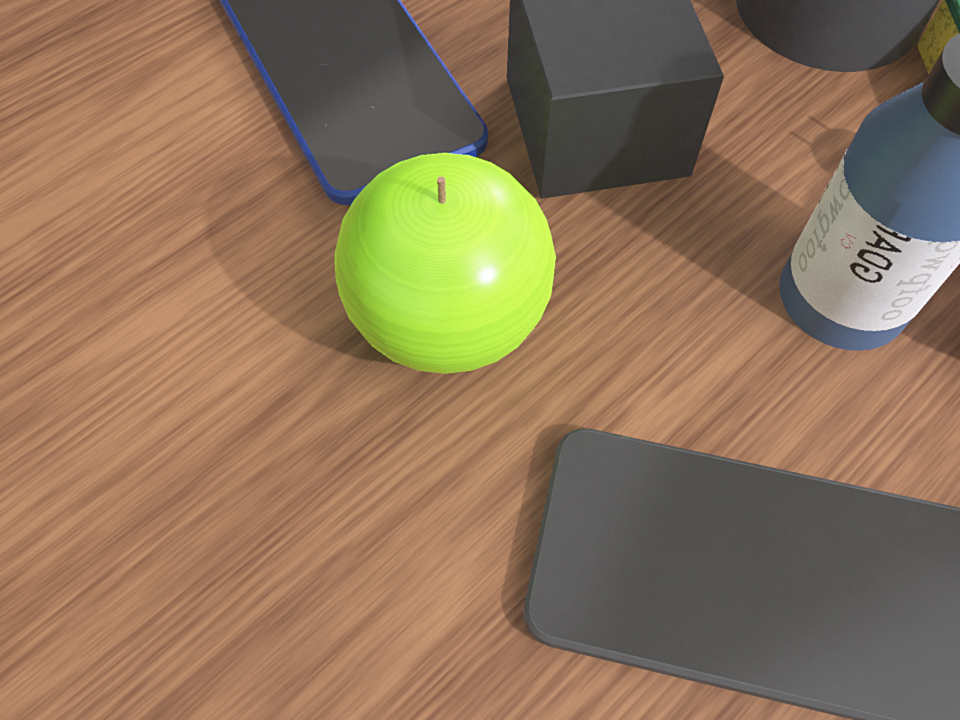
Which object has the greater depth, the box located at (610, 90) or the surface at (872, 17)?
surface at (872, 17)
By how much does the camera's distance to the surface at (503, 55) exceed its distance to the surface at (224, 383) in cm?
8.1
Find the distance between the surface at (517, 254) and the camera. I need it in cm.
28.0
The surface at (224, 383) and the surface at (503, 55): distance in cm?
19.8
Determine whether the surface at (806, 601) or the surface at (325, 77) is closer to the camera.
surface at (806, 601)
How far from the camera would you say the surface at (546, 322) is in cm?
33.9
